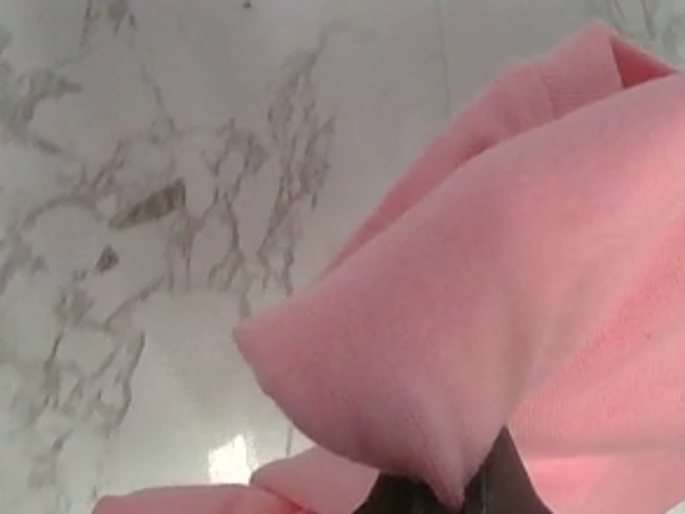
What depth would a depth sensor at the camera report for the surface at (66, 346) in millimeters? Tell me briefly.
Answer: 292 millimetres or so.
What is the depth separation between the surface at (418, 261) and the surface at (313, 118), the farther of the two in millimeters? Answer in a sentence.
Answer: The gap is 207 millimetres.
What's the depth of the surface at (78, 8) in this frame in millimeters? Answer in a sentence.
Answer: I'd say 286 millimetres.
Depth of the surface at (336, 3) from the viewer in millimeters? Answer in a sentence.
Answer: The depth is 318 millimetres.
Can you tell if the surface at (430, 421) is closer to the camera than the surface at (188, 386)?
Answer: yes
In the actual world, the surface at (78, 8) is how far from the surface at (430, 421) in millimeters? Answer in a sentence.
Answer: It's about 218 millimetres.
